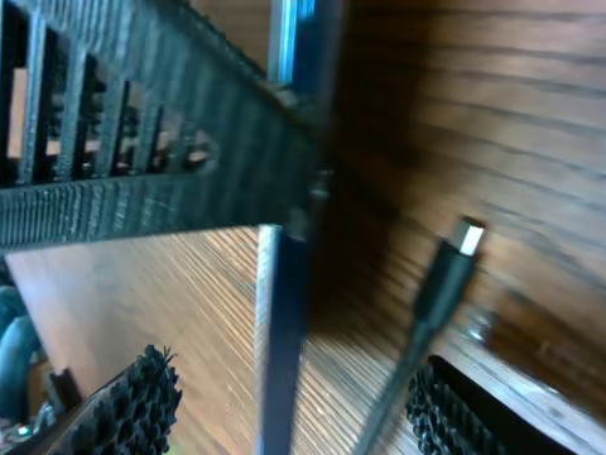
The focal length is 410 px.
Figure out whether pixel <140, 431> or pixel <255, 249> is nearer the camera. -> pixel <140, 431>
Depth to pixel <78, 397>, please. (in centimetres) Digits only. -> 42.0
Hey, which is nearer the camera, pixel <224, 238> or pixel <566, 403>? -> pixel <566, 403>
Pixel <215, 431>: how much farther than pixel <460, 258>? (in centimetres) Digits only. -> 11.6
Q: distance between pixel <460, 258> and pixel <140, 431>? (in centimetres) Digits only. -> 7.7
